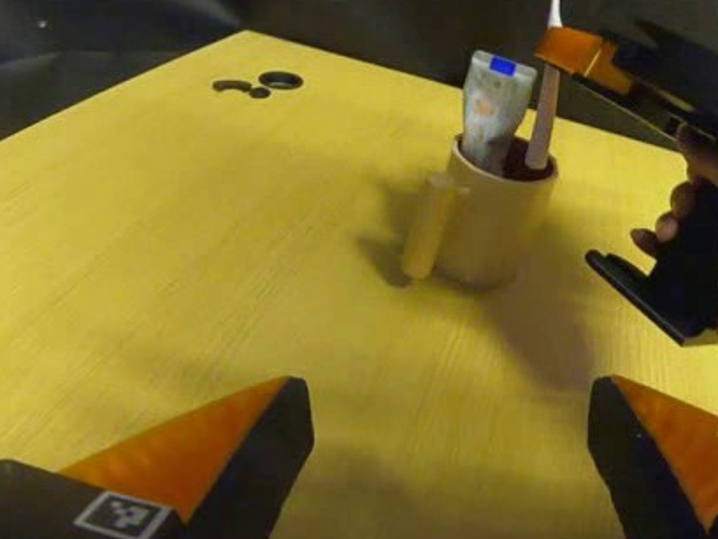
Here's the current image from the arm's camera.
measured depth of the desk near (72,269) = 0.352 metres
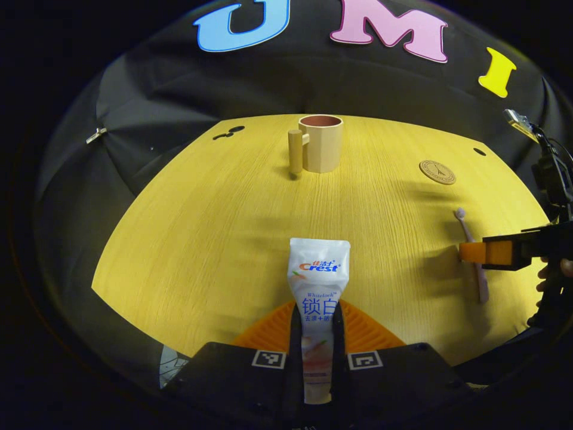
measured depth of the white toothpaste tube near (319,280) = 0.127 metres
